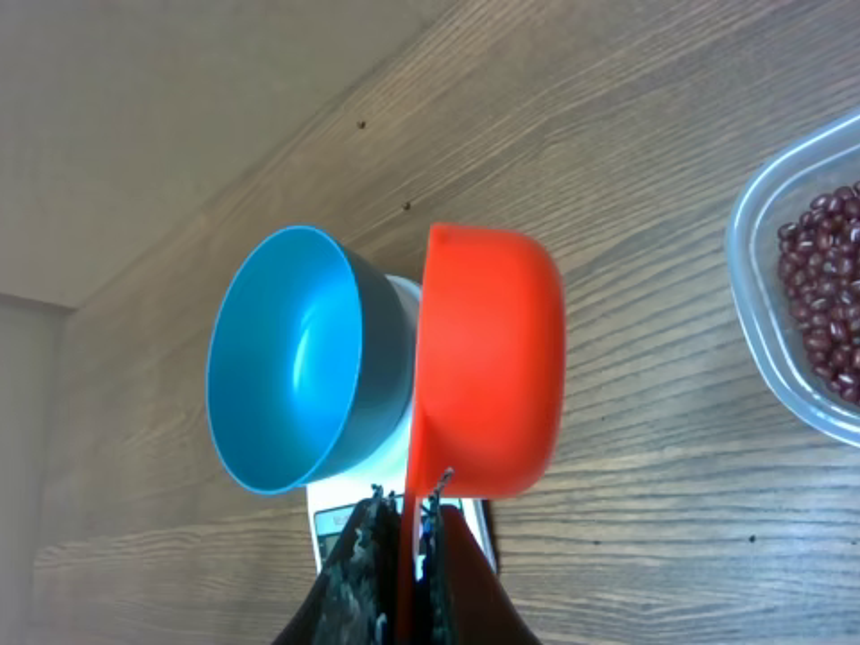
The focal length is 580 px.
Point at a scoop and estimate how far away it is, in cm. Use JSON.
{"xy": [491, 319], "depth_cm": 10.5}
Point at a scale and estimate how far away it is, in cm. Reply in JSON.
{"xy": [325, 511], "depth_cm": 42.4}
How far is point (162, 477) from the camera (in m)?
0.648
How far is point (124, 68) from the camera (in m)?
0.494
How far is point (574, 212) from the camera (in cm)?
35.7
